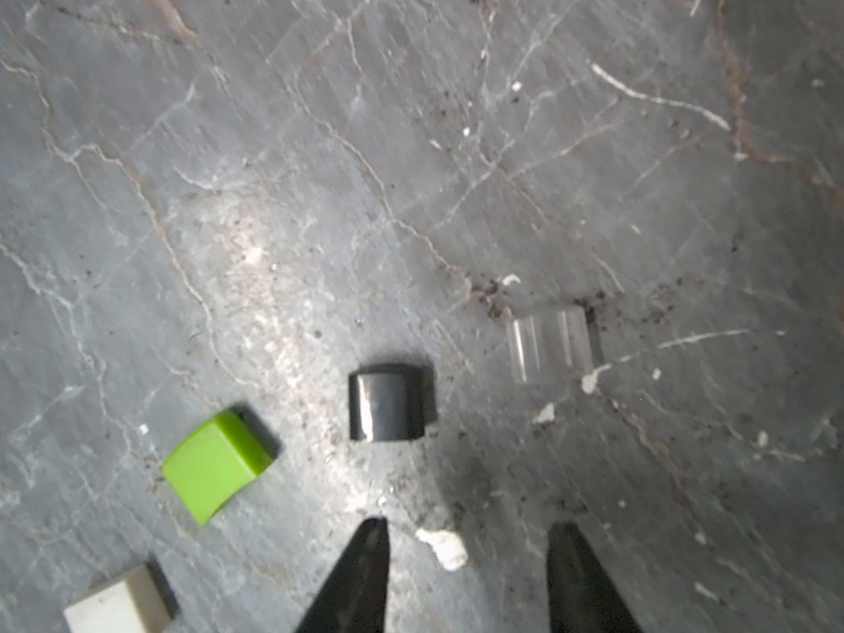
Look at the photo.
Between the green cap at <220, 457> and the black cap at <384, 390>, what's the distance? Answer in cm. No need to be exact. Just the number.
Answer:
4
